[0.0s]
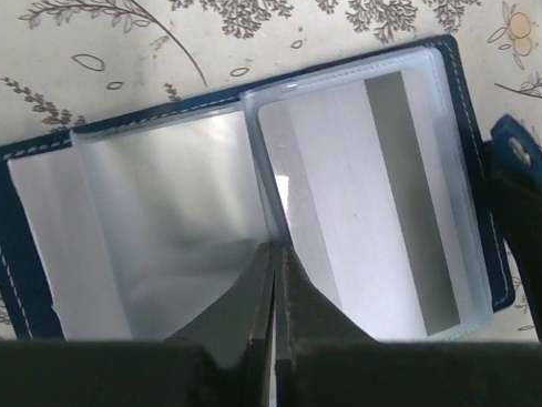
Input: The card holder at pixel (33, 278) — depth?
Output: Maybe 13.1 centimeters.
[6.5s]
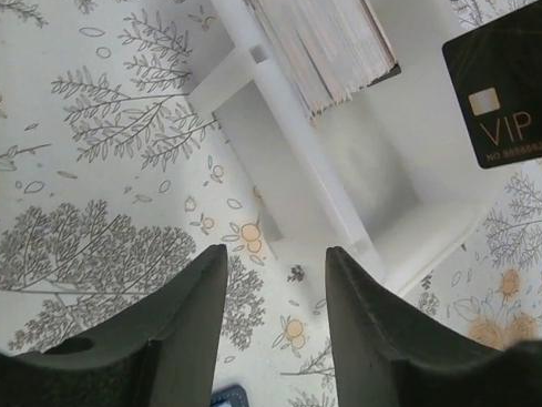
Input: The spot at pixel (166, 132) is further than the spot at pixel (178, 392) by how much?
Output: Approximately 16.6 centimeters.
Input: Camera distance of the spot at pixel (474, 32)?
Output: 17.4 centimeters or so.
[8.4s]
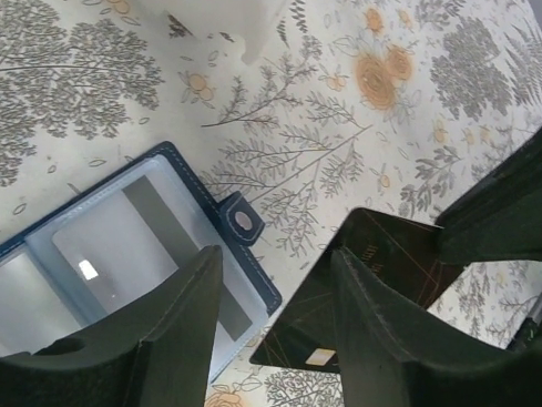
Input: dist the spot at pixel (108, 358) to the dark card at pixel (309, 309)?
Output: Roughly 11.2 centimeters.
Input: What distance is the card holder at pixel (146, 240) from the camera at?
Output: Depth: 20.6 centimeters.
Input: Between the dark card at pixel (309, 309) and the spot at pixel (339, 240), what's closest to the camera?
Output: It's the spot at pixel (339, 240).
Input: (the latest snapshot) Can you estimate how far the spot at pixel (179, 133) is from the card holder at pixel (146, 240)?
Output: It's about 6.4 centimeters.
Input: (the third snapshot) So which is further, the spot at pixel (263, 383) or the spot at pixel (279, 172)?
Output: The spot at pixel (279, 172) is farther.
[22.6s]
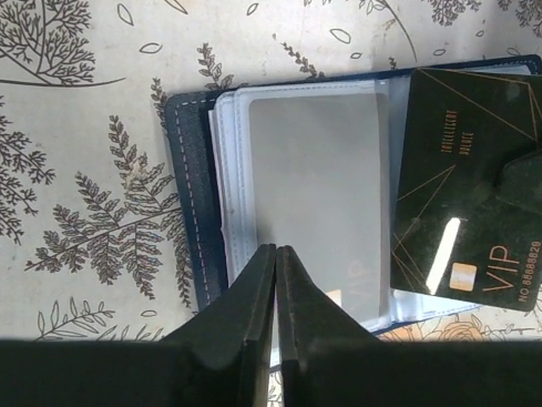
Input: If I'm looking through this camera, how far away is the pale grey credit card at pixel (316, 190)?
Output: Roughly 16.7 centimeters.
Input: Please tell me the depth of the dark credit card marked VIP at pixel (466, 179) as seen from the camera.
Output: About 16.4 centimeters from the camera.
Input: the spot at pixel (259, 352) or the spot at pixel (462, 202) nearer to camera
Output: The spot at pixel (259, 352) is in front.
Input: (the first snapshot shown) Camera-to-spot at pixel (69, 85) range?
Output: The depth is 13.4 centimeters.
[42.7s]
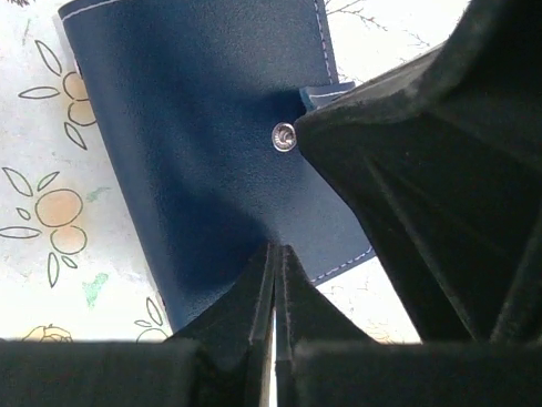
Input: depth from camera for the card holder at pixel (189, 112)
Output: 13.4 centimeters.
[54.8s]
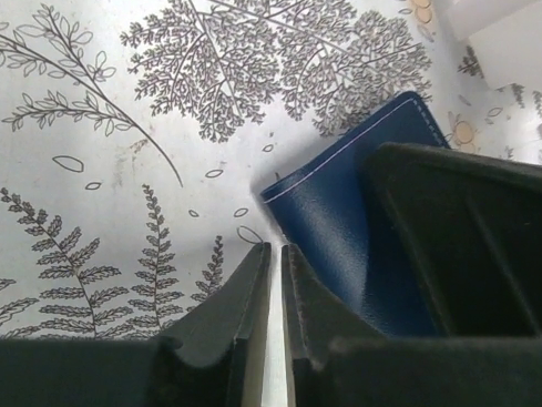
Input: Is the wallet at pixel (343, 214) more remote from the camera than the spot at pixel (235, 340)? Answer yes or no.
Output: yes
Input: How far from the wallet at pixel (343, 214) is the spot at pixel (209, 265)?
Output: Best guess: 4.6 centimeters.
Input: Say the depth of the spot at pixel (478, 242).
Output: Around 12.5 centimeters.
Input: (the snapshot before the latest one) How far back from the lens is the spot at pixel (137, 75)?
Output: 12.8 centimeters or so.
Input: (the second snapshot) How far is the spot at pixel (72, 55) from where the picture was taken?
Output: It's 23.0 centimeters away.
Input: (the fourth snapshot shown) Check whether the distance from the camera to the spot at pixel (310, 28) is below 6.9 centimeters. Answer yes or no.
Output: no
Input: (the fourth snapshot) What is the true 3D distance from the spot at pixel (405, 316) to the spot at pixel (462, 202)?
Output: Roughly 5.6 centimeters.
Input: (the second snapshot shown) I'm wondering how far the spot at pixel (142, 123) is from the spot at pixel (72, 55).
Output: Best guess: 4.5 centimeters.
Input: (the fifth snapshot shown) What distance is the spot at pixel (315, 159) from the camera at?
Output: The camera is 12.0 centimeters from the spot at pixel (315, 159).
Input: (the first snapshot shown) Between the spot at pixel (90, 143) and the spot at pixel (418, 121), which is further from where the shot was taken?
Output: The spot at pixel (418, 121) is further away.
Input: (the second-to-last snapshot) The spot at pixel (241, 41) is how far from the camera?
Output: Maybe 13.5 centimeters.
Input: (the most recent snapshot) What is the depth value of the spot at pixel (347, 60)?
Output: It's roughly 17.9 centimeters from the lens.
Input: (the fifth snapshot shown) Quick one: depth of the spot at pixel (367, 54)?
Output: The camera is 18.0 centimeters from the spot at pixel (367, 54).
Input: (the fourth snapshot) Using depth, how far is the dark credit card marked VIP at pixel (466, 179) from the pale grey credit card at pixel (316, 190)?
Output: Just about 5.2 centimeters.
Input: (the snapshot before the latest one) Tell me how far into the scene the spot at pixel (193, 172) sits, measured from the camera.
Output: It's about 13.7 centimeters away.
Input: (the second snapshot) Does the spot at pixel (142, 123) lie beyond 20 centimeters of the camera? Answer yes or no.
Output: yes
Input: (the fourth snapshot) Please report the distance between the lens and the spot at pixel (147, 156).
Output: Approximately 15.6 centimeters.
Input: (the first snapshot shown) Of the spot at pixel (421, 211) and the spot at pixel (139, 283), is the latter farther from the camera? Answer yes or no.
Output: no
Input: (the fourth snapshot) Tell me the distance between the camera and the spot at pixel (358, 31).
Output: Approximately 17.2 centimeters.
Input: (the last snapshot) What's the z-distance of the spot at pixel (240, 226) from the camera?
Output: Looks like 15.8 centimeters.
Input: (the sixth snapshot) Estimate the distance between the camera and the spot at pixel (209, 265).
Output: Its depth is about 15.3 centimeters.
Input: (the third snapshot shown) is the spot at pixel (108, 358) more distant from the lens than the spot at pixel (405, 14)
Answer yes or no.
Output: no
